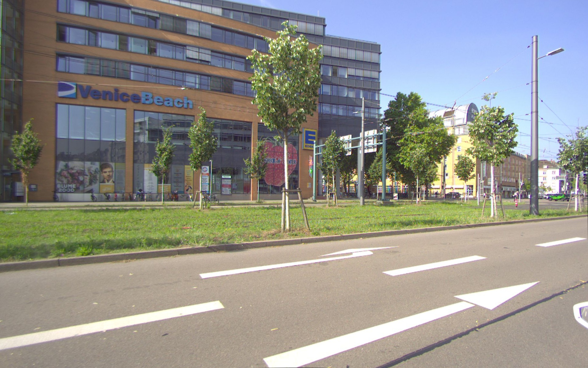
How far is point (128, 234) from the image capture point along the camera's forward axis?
802 centimetres

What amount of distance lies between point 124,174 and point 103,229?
2931cm

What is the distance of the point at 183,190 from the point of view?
3799 centimetres

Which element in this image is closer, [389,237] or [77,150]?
[389,237]

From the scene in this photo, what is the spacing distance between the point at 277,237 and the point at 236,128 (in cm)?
4237

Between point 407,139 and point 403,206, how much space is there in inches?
1320

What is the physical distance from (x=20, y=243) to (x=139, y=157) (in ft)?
106

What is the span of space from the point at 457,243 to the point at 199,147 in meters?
15.8

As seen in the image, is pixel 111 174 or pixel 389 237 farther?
pixel 111 174

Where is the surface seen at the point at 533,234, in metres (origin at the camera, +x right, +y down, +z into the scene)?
(7.56, 1.47, 9.59)

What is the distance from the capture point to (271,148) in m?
43.4

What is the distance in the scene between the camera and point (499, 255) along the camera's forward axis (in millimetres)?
6595

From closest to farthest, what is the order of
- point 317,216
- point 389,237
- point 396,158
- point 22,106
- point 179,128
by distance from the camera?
point 389,237 → point 317,216 → point 22,106 → point 179,128 → point 396,158

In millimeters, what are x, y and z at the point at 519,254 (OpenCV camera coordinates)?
(5051, 1479, 6810)

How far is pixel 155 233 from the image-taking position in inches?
334

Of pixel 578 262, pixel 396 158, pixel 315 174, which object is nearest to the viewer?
pixel 578 262

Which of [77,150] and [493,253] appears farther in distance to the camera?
[77,150]

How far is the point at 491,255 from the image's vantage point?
6.55 metres

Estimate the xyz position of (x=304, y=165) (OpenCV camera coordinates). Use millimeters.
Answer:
(1312, -2992, 45926)

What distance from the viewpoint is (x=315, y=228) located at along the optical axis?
9118 mm

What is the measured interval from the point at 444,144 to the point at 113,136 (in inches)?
2158

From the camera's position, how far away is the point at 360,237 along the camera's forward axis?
27.9 feet

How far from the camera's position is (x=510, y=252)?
697 centimetres
